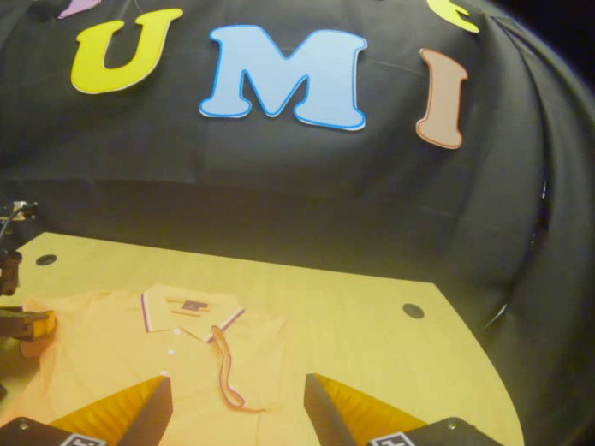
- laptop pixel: Not in this picture
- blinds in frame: No
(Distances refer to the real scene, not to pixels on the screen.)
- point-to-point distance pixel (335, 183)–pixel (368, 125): 17.3 centimetres
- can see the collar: Yes
